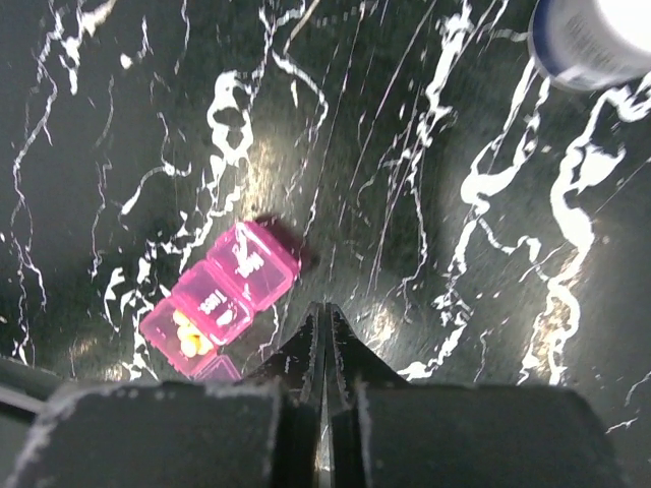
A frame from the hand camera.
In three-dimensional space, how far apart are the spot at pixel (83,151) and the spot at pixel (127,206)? ~3.8cm
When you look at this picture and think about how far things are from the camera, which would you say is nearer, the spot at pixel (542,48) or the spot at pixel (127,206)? the spot at pixel (542,48)
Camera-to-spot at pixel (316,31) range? ~18.4cm
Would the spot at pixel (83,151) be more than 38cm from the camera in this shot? no
